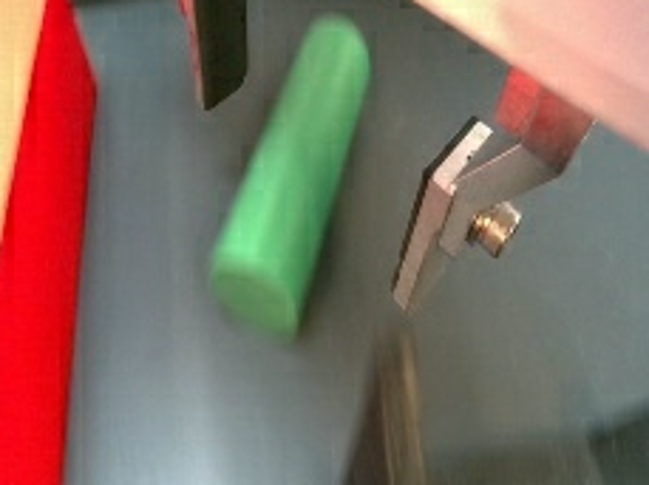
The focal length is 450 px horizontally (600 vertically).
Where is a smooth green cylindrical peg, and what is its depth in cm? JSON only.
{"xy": [267, 248], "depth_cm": 13.9}
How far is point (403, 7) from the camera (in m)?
0.244
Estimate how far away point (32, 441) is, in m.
0.124
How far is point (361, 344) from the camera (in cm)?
15.8
